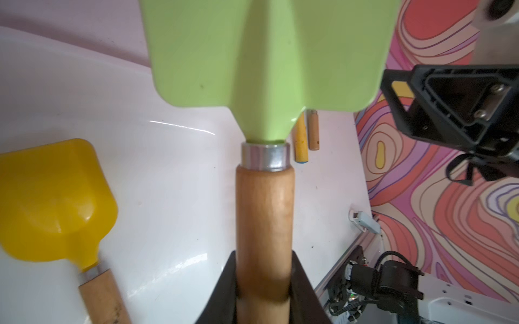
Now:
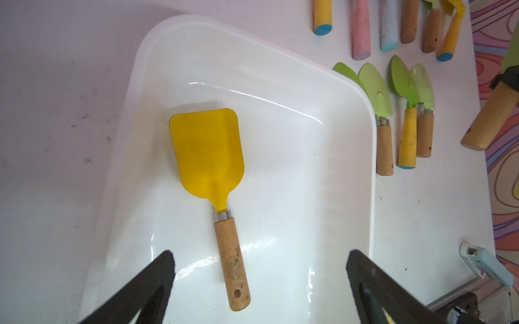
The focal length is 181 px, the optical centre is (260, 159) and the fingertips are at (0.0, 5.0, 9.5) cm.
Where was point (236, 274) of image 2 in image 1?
out of view
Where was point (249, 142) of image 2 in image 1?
[126, 171]
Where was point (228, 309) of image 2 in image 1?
out of view
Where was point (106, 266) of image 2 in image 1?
out of view
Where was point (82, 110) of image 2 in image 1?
out of view
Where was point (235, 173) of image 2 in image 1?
[106, 214]
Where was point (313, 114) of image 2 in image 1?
[203, 127]
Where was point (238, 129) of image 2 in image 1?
[97, 162]
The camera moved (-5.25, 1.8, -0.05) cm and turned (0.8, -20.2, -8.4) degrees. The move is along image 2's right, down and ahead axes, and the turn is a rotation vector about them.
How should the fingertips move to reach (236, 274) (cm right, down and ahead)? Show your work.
In image 1: out of view, so can't triangulate
Depth ≈ 17.8 cm
Right of the camera ≈ -2.3 cm
Down from the camera ≈ 10.6 cm
Offset = (right, down, depth) - fingertips = (-2.3, 10.6, 17.8) - (0.0, 5.0, 9.5) = (-2.3, 5.6, 8.3) cm
Would the fingertips close on that exact spot? no
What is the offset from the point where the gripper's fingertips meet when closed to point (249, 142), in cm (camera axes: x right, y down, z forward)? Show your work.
In image 1: (126, 171)
Lens distortion: small
With the camera's turn undone = (126, 171) rotated by (-0.8, 20.2, 8.4) degrees = (206, 159)
Disparity in x = 206 - 249 = -43 px
Pixels from centre = 206 - 260 = -54 px
Depth = (focal length · move right - pixels from centre · move ahead) / disparity = (181 · (-5.25) - (-54) · (-0.05)) / (-43) = (-950.25 - 2.7) / (-43) = -952.95 / (-43) = 22.2 cm
Right of the camera ≈ -1.3 cm
Down from the camera ≈ -1.9 cm
Offset = (right, down, depth) - fingertips = (-1.3, -1.9, 22.2) - (0.0, 5.0, 9.5) = (-1.3, -6.9, 12.7) cm
Would the fingertips close on that exact spot? no
